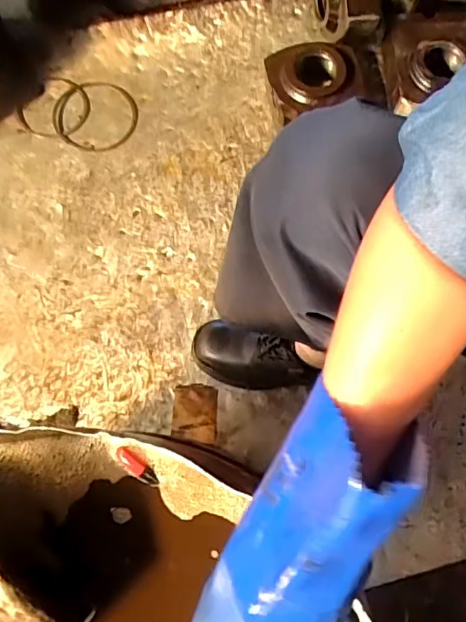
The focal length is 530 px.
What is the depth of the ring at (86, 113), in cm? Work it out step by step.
Edge pixels: (52, 114), (139, 114)
Physical size parallel to the image plane ≈ 14.6 cm
Size in the image = 139 - 52 = 87 px
Distance = focal length * physical size / size in the image = 530 * 14.6 / 87 = 88.9 cm
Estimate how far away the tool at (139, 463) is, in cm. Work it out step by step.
Edge pixels: (119, 446), (156, 486)
Physical size parallel to the image plane ≈ 4.5 cm
Size in the image = sqrt((156 - 119)^2 + (486 - 446)^2) = 54 px
Distance = focal length * physical size / size in the image = 530 * 4.5 / 54 = 44.2 cm
